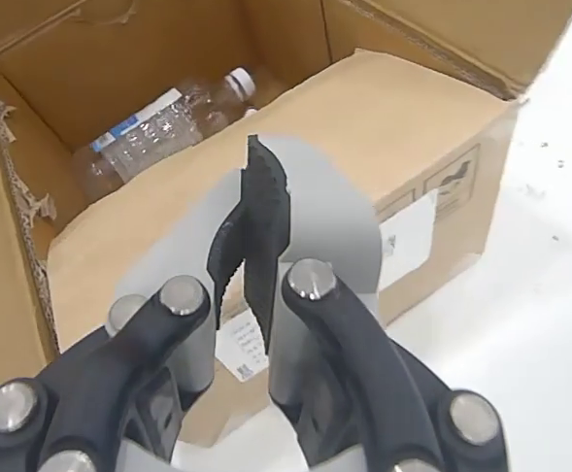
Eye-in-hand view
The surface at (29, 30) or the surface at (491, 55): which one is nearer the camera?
the surface at (491, 55)
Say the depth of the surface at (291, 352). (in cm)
approximately 9.1 cm
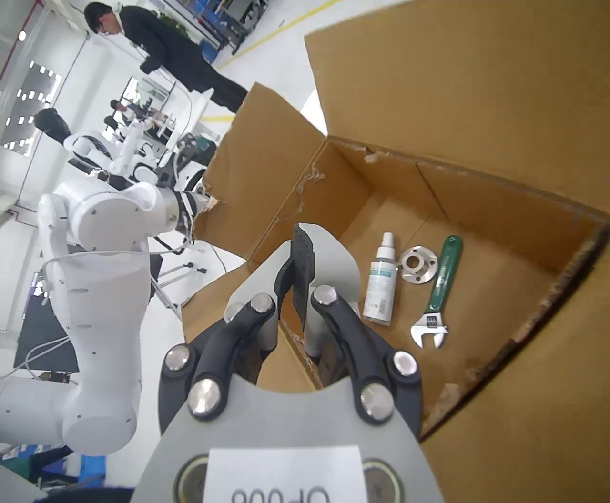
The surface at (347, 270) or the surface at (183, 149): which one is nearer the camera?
the surface at (347, 270)
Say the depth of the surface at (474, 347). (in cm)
approximately 25.1 cm
